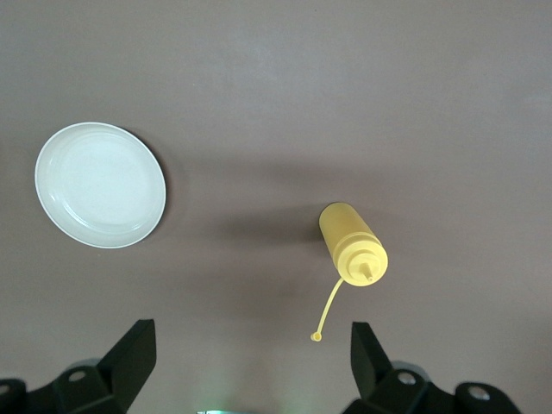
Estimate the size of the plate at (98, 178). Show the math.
Real size: about 20.1 cm
Edges: (35, 185), (165, 185)
Size in the image = 165 - 35 = 130 px
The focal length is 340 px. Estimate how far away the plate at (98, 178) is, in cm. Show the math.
Depth = focal length * real size / size in the image = 340 * 20.1 / 130 = 52.6 cm
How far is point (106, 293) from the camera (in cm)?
59.0
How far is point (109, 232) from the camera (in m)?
0.549
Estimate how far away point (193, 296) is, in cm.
59.4
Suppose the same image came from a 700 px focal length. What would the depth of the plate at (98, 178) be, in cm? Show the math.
Depth = focal length * real size / size in the image = 700 * 20.1 / 130 = 108.2 cm
